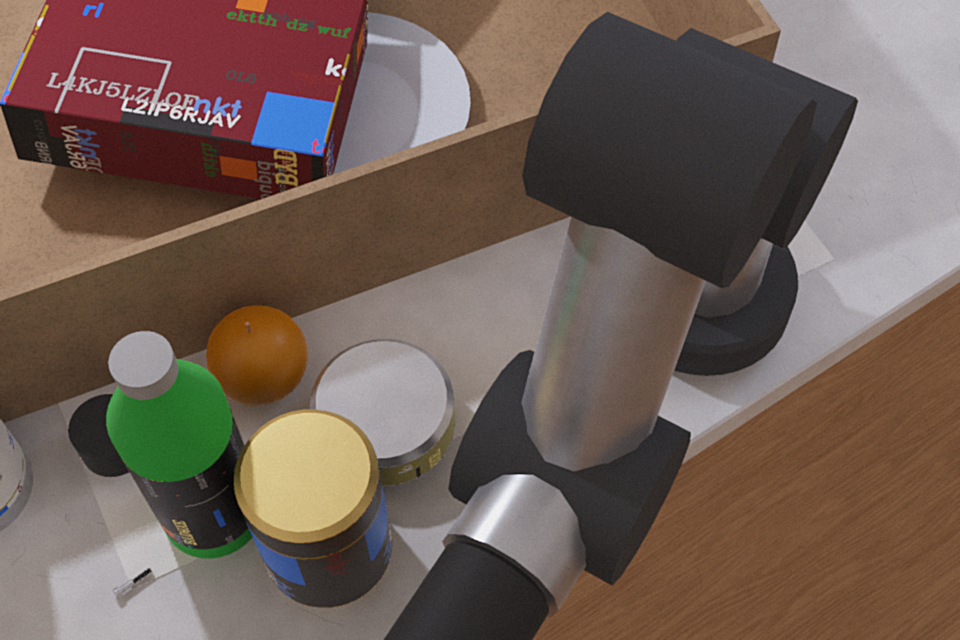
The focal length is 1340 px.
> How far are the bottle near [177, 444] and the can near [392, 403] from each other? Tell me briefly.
Roughly 160 millimeters.
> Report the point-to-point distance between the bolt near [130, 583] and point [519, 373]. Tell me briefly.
Around 267 millimeters.
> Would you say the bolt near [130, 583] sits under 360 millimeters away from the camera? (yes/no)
No.
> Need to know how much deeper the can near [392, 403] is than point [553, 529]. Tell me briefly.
Estimated 145 millimeters.
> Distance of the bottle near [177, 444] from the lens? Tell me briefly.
I'd say 659 millimeters.
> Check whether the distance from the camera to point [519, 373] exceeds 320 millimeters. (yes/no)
Yes.
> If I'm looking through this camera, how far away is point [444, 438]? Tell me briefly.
786 millimeters from the camera.
